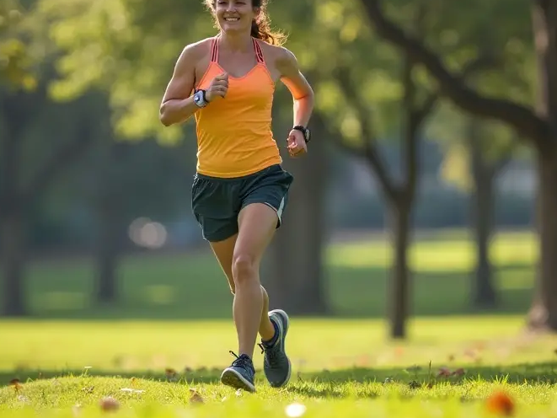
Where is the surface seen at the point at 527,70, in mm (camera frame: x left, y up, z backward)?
(-4579, 2545, -49375)

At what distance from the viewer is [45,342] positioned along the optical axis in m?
45.6

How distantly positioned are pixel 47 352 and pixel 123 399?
25.6 metres

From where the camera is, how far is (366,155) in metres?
44.9

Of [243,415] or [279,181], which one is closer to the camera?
[243,415]

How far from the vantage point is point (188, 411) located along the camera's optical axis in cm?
1138

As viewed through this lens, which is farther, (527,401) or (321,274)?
(321,274)

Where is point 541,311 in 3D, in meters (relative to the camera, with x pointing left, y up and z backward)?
(-3.60, -1.40, -36.88)

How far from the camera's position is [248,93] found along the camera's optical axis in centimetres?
1514

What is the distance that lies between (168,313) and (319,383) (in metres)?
52.2

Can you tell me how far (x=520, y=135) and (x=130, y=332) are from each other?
56.3 ft

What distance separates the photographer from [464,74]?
147 feet

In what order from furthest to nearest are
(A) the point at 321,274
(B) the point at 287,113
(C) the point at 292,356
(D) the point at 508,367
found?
1. (A) the point at 321,274
2. (B) the point at 287,113
3. (C) the point at 292,356
4. (D) the point at 508,367

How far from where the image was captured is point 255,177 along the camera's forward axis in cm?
1523

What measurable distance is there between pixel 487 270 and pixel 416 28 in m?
23.6

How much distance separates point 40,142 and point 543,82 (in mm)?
43461

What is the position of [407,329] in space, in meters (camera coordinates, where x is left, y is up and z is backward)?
(-2.28, -2.13, -47.71)

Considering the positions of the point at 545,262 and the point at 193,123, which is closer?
the point at 545,262

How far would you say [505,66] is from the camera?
4716 cm

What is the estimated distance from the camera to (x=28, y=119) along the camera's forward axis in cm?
7212

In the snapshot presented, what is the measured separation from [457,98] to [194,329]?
1910cm

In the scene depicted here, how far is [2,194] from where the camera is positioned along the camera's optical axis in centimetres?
7058

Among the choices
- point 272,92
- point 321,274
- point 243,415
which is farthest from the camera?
point 321,274
